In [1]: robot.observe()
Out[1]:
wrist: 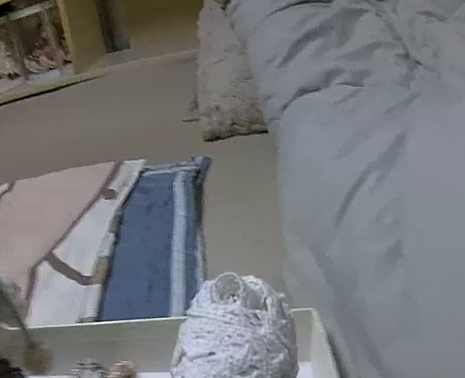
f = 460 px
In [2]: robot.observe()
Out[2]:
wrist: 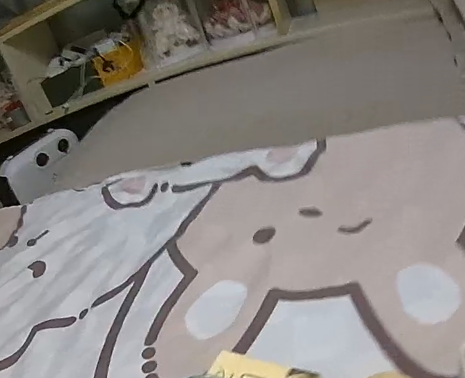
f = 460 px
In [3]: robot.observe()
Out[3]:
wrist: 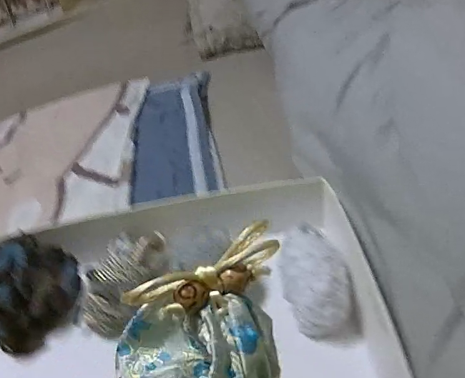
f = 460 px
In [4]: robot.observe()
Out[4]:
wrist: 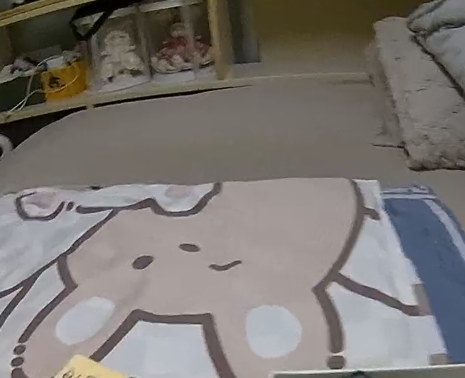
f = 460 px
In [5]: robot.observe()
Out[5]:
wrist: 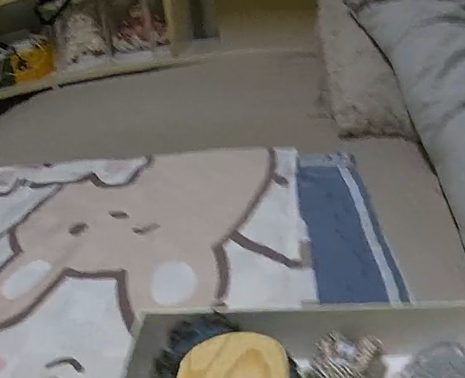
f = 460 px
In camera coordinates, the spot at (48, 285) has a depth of 44.0 centimeters.
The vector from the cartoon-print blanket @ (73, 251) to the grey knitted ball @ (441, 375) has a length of 39.4 centimeters.
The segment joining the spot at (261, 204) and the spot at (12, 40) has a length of 116.3 centimeters.
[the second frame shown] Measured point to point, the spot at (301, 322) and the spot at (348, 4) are 105.4 centimeters apart.
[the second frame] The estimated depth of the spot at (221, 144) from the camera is 66.7 centimeters.
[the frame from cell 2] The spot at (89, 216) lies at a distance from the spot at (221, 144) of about 21.2 centimeters.
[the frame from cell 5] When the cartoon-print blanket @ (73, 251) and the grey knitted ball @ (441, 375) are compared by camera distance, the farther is the cartoon-print blanket.
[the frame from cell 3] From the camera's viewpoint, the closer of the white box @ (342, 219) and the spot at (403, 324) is the spot at (403, 324).
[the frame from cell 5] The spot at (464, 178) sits 46.7 centimeters from the camera.
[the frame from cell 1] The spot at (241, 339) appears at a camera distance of 12.5 centimeters.
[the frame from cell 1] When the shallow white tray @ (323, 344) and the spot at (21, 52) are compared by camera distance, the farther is the spot at (21, 52).
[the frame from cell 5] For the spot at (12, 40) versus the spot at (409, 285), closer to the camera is the spot at (409, 285).
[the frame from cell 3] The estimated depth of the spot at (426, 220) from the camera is 26.9 centimeters.
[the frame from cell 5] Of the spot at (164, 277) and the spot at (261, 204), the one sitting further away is the spot at (261, 204).
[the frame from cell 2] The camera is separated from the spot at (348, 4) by 115.5 centimeters.
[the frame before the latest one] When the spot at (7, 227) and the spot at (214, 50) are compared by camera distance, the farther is the spot at (214, 50).
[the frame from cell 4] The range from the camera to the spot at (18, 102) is 120.8 centimeters.
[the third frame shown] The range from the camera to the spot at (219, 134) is 54.6 centimeters.
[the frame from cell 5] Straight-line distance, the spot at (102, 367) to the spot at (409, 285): 28.6 centimeters.
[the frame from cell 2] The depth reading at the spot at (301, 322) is 32.8 centimeters.
